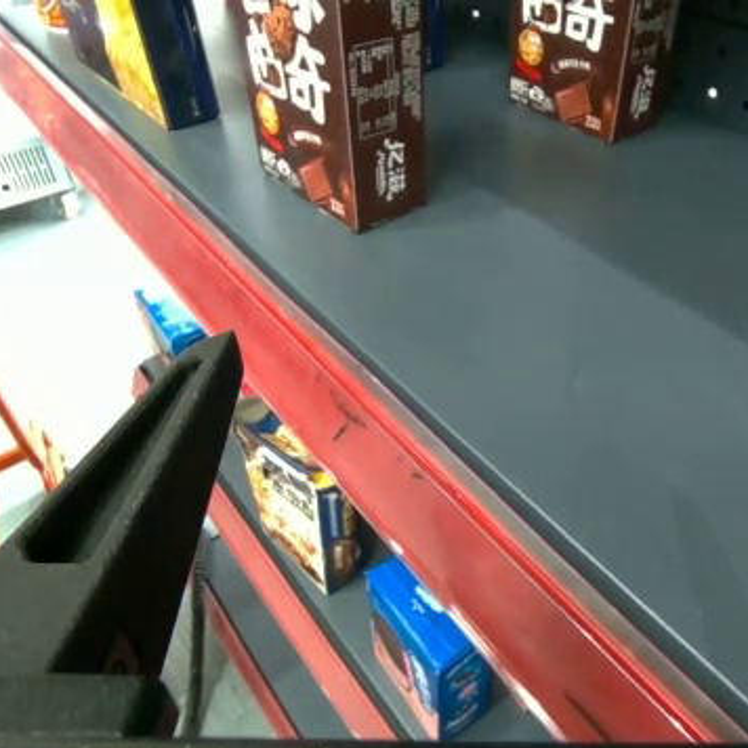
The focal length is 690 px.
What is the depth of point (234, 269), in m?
0.33
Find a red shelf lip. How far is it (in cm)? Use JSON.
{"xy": [583, 669], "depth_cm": 20.8}
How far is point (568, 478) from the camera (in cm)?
23.5
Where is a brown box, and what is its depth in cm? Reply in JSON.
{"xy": [593, 45], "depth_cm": 39.7}
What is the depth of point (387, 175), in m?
0.34
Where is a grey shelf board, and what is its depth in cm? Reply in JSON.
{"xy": [570, 307], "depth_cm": 30.2}
